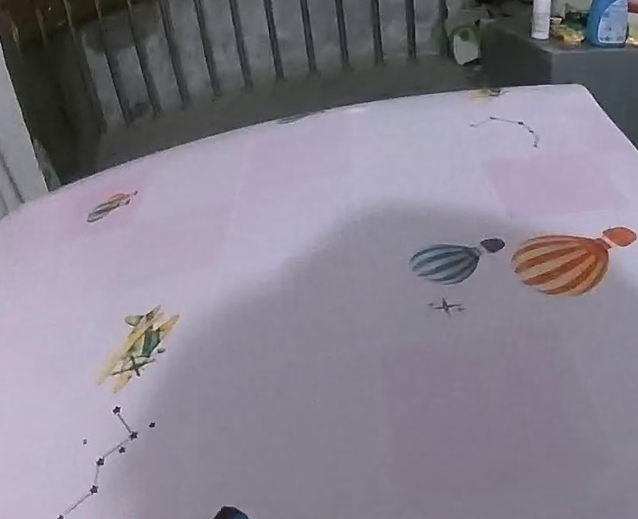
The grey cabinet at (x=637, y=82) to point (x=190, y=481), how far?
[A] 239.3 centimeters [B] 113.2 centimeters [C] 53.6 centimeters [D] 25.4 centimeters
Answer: [B]
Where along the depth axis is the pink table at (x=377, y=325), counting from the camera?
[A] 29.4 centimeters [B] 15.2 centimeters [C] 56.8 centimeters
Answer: [A]
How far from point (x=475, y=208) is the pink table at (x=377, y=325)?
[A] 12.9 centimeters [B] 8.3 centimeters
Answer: [A]
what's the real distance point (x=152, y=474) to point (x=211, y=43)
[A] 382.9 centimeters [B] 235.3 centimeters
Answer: [B]
